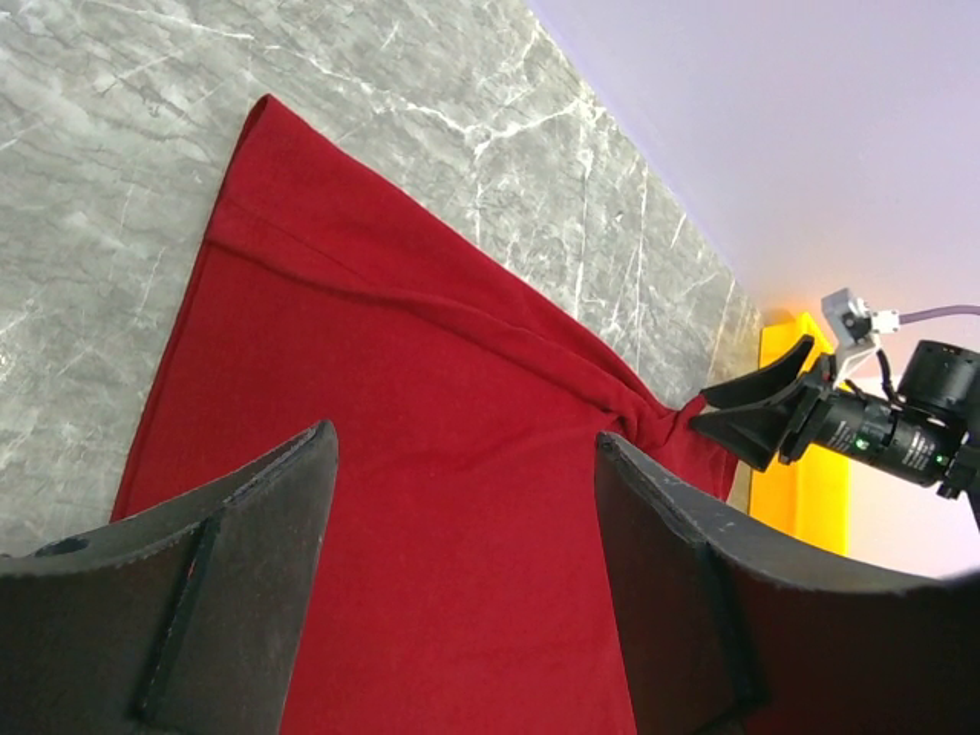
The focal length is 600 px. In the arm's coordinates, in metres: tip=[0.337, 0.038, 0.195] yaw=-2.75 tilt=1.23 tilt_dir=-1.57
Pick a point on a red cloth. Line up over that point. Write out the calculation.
Red cloth: pixel (339, 305)
Spot straight below the gripper: (187, 454)
Offset right in the picture ≈ 0.073 m
Offset up in the picture ≈ 0.085 m
Picture right, in the arm's axes = (cos(yaw), sin(yaw)) = (cos(-2.75), sin(-2.75)) = (-0.924, -0.382)
Picture up, in the arm's axes = (-sin(yaw), cos(yaw)) = (0.382, -0.924)
Move = offset right × picture right + offset up × picture up = 0.073 × (-0.924, -0.382) + 0.085 × (0.382, -0.924) = (-0.035, -0.106) m
New position = tip + move = (0.337, 0.038) + (-0.035, -0.106) = (0.302, -0.068) m
Distance to move = √((-0.035)² + (-0.106)²) = 0.112 m
Lined up before moving (within 0.02 m)? 0.112 ≥ 0.02, so no
